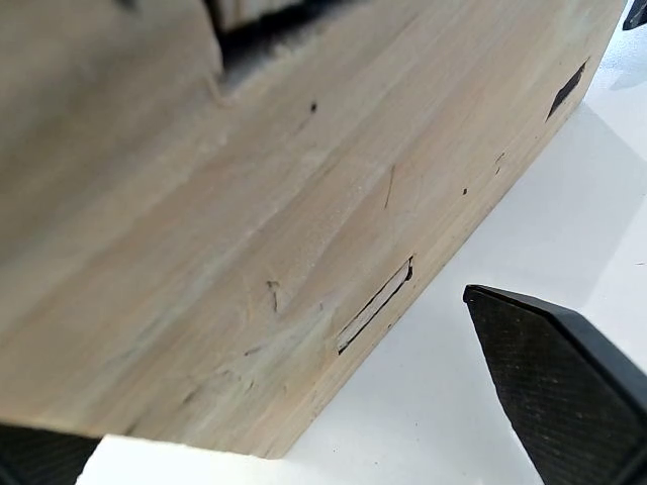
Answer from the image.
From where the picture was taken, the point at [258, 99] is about 2.7 in away.
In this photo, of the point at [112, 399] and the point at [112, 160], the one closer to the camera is the point at [112, 160].
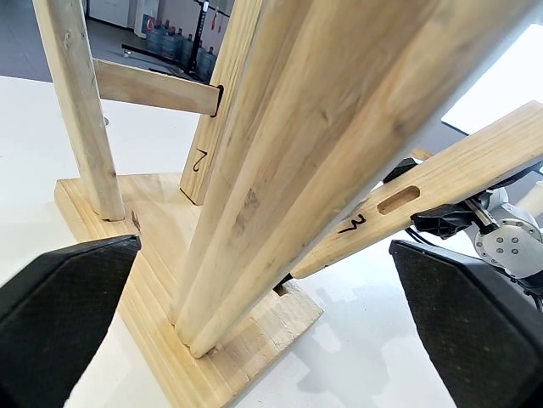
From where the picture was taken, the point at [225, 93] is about 9.7 in away.
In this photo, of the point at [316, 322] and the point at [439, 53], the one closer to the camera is the point at [439, 53].
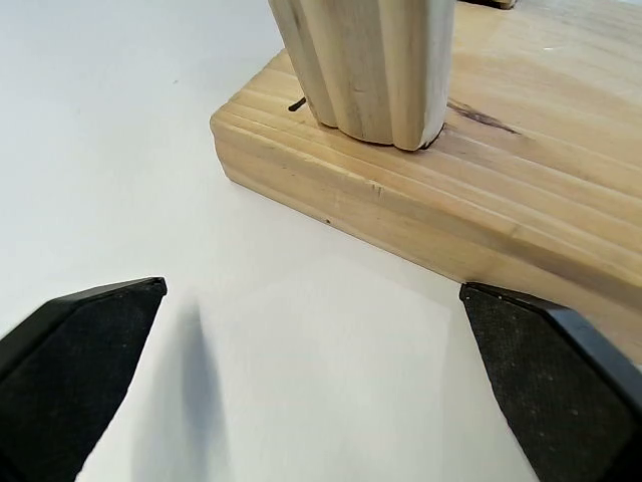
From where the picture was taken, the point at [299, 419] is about 3.6 in away.
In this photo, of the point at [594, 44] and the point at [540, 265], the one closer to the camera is the point at [540, 265].
